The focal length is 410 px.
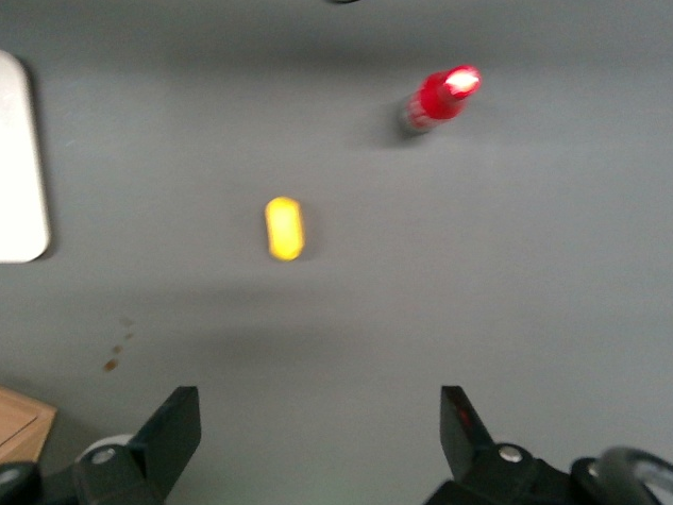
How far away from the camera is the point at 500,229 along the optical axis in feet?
1.849

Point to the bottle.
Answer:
(439, 99)

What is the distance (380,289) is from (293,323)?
0.131 metres

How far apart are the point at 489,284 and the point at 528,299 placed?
63 millimetres

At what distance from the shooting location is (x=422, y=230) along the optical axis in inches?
22.15

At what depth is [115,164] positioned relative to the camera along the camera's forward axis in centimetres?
54.3

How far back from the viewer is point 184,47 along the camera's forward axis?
51.8cm

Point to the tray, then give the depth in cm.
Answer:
(20,157), 53.9 cm

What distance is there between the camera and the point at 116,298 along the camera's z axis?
576 mm

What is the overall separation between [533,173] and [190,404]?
54.5cm

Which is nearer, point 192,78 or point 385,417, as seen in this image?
point 192,78

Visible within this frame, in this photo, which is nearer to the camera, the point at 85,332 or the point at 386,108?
the point at 386,108

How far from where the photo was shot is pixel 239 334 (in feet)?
1.924

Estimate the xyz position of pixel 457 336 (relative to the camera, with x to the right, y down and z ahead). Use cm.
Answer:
(17.6, 12.2, 59.1)

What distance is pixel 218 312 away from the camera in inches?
22.85

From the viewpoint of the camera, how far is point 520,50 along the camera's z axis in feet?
1.715

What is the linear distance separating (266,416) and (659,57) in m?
0.730

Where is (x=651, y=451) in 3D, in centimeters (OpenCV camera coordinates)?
(49.3, 31.2, 63.0)

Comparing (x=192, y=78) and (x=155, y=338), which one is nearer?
(x=192, y=78)
